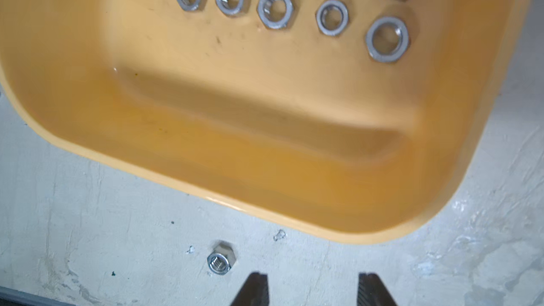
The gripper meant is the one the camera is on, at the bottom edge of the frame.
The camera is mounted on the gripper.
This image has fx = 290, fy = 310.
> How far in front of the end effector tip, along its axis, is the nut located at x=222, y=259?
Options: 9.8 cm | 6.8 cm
9.8 cm
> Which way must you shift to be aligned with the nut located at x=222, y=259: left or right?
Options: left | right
left
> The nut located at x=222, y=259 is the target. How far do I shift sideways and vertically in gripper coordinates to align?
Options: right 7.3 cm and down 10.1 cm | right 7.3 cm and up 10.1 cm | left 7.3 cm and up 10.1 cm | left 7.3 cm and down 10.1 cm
left 7.3 cm and down 10.1 cm
